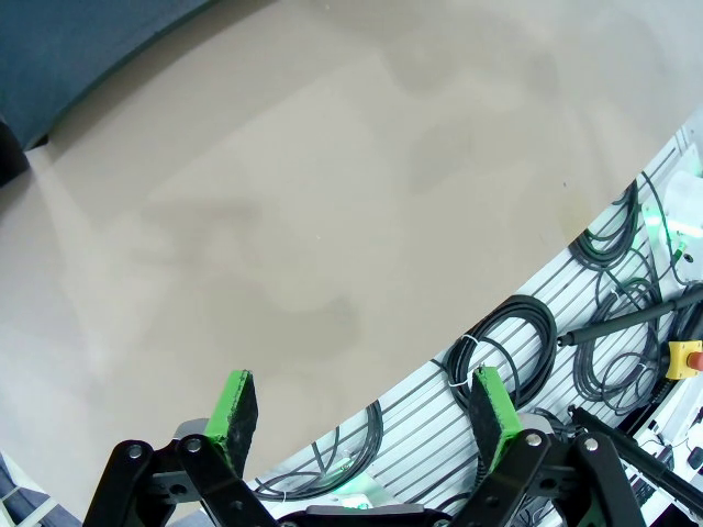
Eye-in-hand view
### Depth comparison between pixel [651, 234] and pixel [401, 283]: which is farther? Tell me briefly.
It's pixel [651, 234].

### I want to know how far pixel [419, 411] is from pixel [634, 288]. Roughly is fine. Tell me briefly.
About 42 cm apart.

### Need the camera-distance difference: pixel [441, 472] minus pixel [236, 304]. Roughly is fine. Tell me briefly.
Roughly 26 cm farther from the camera.

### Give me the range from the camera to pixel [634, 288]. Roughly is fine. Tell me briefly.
Close to 55 cm.

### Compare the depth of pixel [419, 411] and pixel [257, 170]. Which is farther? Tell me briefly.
Pixel [419, 411] lies farther out.

